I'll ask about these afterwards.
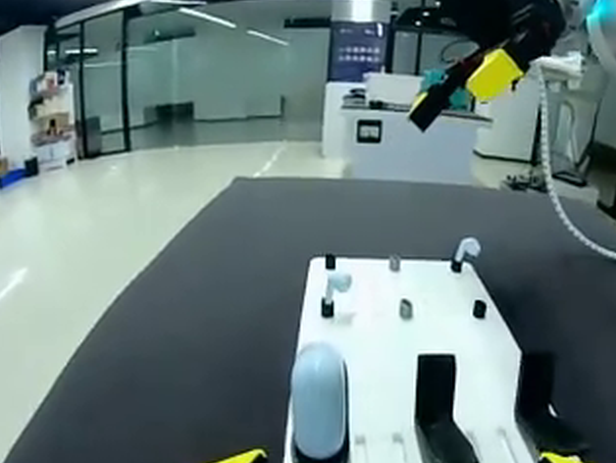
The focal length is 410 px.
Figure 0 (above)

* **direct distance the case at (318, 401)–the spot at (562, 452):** 0.12 m
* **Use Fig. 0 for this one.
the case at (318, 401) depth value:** 0.16 m
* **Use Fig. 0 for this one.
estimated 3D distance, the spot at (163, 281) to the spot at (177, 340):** 0.11 m
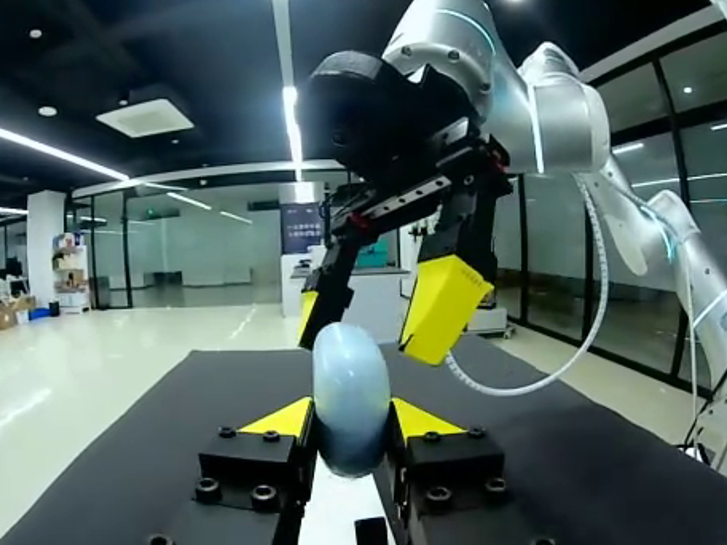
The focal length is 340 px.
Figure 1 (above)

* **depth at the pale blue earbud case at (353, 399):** 0.10 m
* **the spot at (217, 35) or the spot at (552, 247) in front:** the spot at (217, 35)
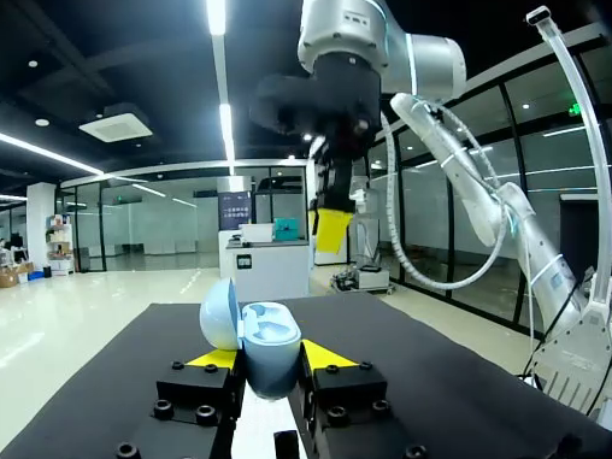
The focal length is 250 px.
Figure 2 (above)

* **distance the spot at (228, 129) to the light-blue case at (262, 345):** 4.11 m
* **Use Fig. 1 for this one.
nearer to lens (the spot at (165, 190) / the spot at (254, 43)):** the spot at (254, 43)
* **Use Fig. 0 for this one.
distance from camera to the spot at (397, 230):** 0.50 m
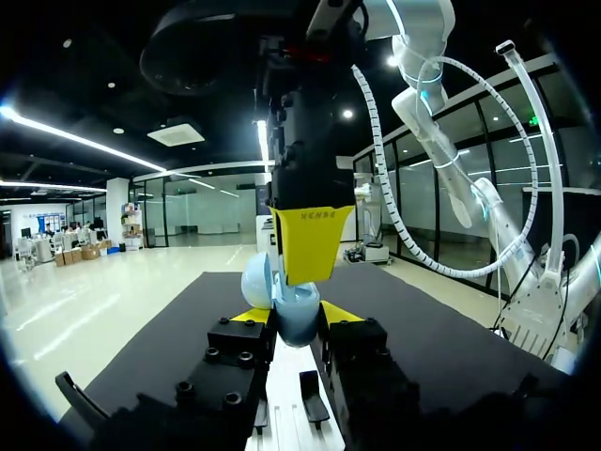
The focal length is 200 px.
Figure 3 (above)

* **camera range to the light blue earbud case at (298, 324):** 0.10 m
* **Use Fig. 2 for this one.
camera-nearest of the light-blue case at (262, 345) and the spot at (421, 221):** the light-blue case at (262, 345)
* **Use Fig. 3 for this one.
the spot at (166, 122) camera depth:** 2.52 m
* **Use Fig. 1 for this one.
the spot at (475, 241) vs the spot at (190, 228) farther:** the spot at (190, 228)
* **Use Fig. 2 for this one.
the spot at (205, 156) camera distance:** 5.06 m
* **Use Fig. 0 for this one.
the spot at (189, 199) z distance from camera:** 3.11 m
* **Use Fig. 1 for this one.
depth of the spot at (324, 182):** 5.16 m
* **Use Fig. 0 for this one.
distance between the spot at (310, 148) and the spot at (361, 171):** 2.07 m
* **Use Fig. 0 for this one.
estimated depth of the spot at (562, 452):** 0.14 m
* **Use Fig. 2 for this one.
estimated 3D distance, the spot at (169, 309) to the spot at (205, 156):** 5.12 m
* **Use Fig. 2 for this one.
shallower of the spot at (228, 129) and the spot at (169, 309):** the spot at (169, 309)
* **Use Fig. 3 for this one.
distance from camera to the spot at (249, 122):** 3.41 m
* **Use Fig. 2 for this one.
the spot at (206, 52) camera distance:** 2.12 m
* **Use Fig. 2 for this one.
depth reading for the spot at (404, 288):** 3.31 m
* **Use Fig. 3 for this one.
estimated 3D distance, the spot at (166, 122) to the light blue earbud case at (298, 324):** 3.94 m
